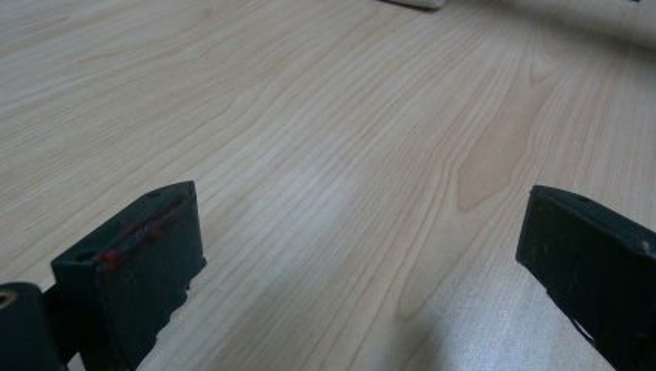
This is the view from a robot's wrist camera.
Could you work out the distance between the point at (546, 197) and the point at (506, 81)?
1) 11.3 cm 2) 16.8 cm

2)

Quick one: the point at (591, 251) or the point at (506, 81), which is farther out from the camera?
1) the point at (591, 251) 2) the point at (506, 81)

2)

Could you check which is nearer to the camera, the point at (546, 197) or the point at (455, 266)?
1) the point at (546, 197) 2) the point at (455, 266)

1)

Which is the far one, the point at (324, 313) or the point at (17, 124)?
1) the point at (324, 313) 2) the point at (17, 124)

2)

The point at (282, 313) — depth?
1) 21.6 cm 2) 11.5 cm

2)

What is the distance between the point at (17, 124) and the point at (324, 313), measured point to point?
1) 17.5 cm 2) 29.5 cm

1)

